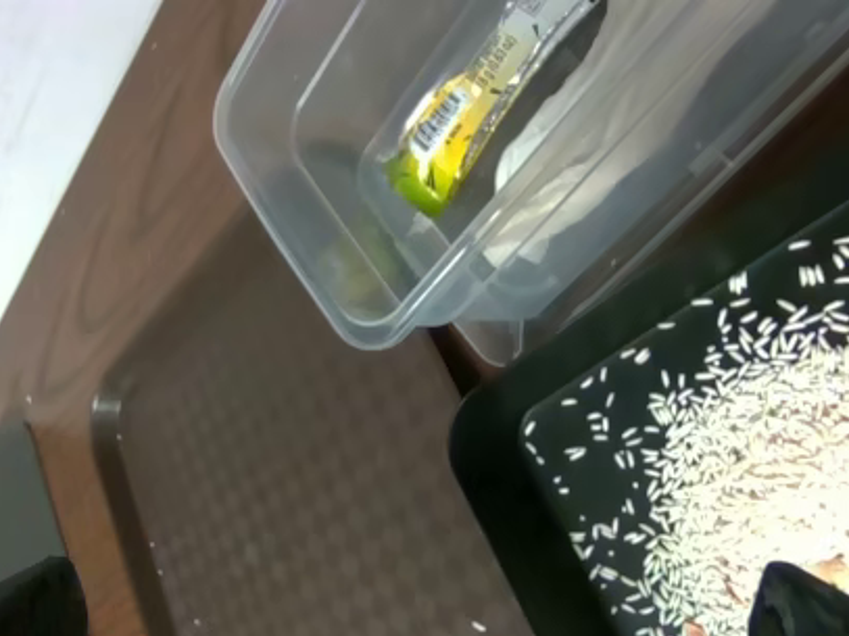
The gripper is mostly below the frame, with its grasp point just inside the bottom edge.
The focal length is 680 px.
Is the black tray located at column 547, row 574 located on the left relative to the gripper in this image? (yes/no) no
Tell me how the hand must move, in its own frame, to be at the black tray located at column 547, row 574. 0.054 meters right, 0.112 meters down, 0.138 meters forward
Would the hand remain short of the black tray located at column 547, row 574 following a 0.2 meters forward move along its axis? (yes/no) no
